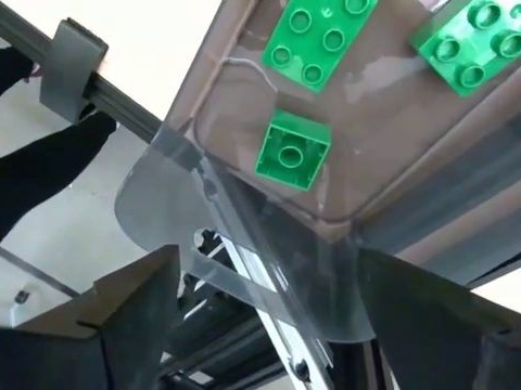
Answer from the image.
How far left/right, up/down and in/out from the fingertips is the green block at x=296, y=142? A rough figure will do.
19mm right, 18mm up, 87mm forward
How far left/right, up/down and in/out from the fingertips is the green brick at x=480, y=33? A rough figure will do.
86mm right, 69mm up, 57mm forward
